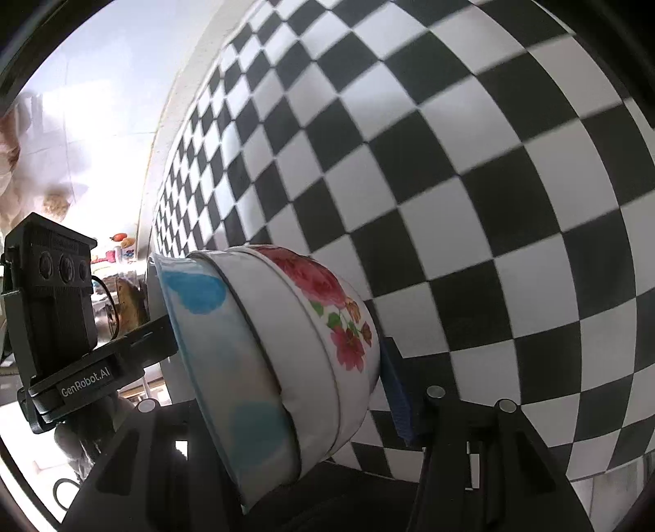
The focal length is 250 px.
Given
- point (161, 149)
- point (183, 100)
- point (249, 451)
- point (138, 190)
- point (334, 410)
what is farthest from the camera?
point (138, 190)

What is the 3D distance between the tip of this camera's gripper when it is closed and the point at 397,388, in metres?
0.050

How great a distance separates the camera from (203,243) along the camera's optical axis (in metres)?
0.255

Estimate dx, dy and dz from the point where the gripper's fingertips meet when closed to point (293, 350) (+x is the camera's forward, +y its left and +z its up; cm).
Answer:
(-5.6, 1.1, 1.5)

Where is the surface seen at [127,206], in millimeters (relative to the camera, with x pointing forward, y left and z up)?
(426, 455, 165)

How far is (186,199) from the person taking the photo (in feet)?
0.902

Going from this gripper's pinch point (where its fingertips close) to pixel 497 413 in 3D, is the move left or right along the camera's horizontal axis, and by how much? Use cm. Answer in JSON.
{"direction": "right", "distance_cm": 5.9}

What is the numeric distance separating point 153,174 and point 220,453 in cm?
50.7

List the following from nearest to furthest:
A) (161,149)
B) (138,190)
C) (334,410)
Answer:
(334,410)
(161,149)
(138,190)

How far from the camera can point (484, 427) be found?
0.203 ft

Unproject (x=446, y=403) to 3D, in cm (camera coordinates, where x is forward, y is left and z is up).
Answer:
(7.1, -4.0, -4.2)

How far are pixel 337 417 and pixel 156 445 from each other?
6.0 cm

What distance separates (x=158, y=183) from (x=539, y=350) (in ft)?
1.880

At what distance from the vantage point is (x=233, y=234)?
0.198 metres

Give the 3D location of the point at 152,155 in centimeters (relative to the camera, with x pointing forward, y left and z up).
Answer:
(32.6, 30.8, 21.6)

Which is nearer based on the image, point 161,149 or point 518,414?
point 518,414

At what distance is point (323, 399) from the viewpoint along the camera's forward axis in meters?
0.075

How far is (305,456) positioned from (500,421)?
0.068 meters

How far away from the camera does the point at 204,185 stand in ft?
0.741

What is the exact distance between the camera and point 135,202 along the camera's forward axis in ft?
1.413

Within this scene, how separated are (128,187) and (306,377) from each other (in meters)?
0.540

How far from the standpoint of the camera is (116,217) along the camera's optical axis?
17.30 inches

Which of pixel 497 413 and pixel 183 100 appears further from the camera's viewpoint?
pixel 183 100

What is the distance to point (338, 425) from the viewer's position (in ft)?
0.257

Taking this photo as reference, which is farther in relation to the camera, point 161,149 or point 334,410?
point 161,149

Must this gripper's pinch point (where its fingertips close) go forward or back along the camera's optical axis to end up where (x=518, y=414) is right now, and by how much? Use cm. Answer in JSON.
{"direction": "back", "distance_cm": 6.9}

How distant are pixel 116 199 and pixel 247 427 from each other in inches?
22.56
